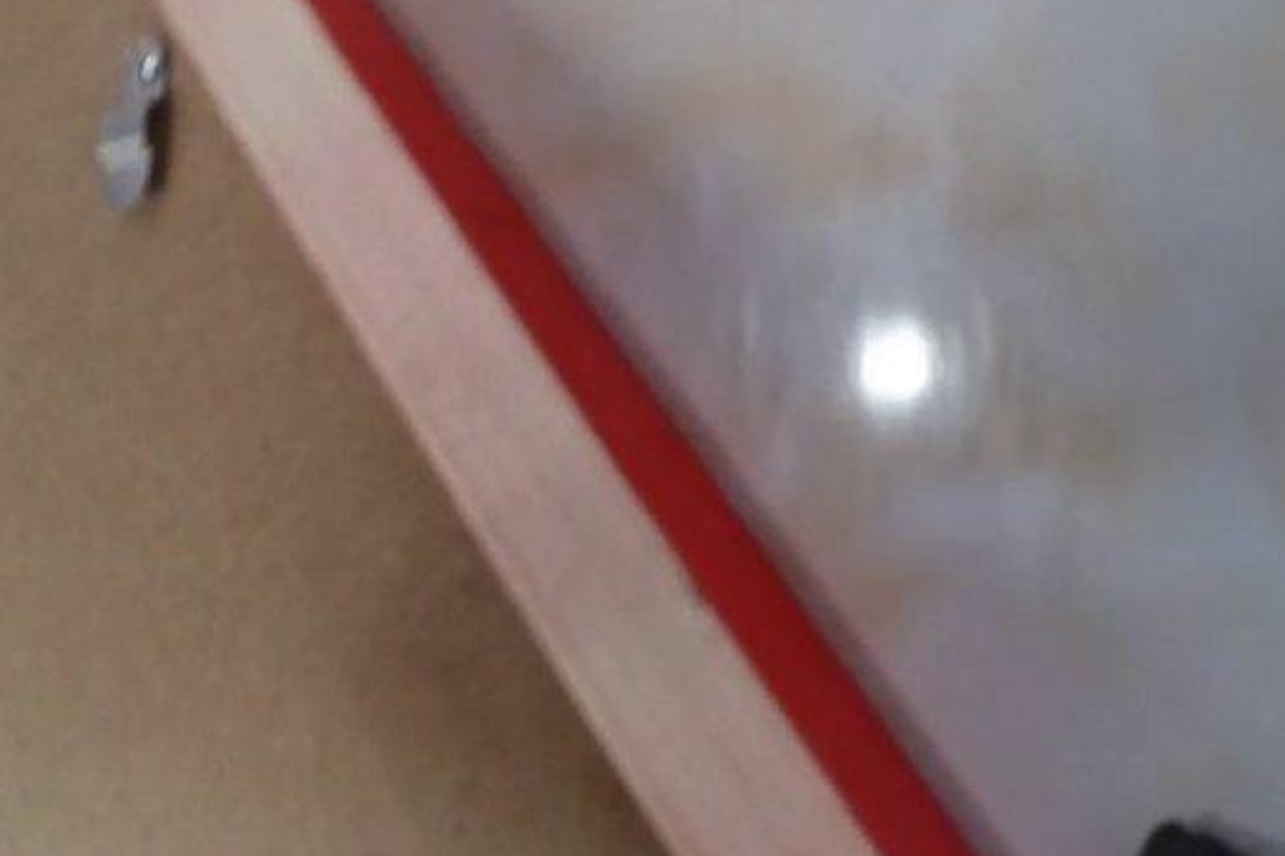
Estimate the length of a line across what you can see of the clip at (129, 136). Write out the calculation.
Physical span ≈ 2.3 cm
Opposite edges: (119, 210), (144, 41)
Apparent span = √((144 - 119)² + (210 - 41)²) = 171 px
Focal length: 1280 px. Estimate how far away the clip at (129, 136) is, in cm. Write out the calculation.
Depth = focal length × physical span / apparent span = 1280 × 2.3 / 171 = 17.2 cm
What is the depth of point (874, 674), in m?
0.11
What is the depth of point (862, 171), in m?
0.12
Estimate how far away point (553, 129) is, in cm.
13.8
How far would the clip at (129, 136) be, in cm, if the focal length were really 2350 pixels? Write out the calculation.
Depth = focal length × physical span / apparent span = 2350 × 2.3 / 171 = 31.6 cm
